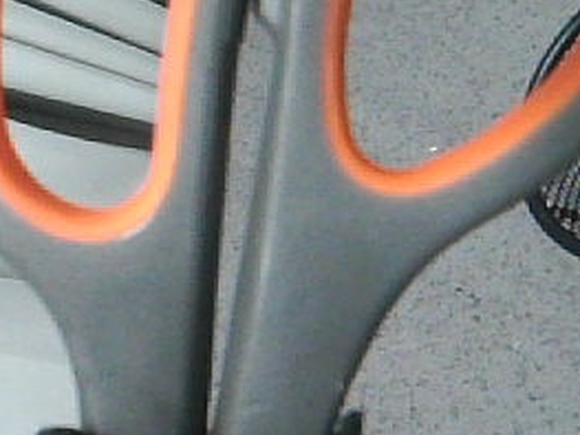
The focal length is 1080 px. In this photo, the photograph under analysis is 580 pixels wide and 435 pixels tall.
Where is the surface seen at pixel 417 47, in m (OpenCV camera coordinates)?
(0.062, -0.083, 0.534)

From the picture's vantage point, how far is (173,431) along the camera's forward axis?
11.1 cm

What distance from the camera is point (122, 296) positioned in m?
0.109

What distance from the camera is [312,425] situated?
4.46 inches

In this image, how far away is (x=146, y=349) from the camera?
11.0 cm

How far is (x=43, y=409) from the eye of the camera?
1.748 ft

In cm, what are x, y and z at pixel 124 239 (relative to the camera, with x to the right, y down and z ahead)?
(-1.7, 0.2, 10.8)

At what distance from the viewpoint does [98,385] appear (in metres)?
0.112

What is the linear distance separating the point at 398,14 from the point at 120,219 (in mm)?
461

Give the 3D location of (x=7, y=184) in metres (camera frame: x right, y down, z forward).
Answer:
(-0.029, -0.003, 0.111)

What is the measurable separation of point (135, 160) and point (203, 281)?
0.570 m

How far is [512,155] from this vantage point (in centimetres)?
11.2

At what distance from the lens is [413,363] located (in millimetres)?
473

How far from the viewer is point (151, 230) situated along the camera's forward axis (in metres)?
0.107

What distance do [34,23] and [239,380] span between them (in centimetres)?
54.0

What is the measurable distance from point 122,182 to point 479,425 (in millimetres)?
304

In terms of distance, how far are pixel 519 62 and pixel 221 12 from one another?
392 mm

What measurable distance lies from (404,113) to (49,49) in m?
0.221

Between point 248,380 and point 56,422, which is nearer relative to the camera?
point 248,380
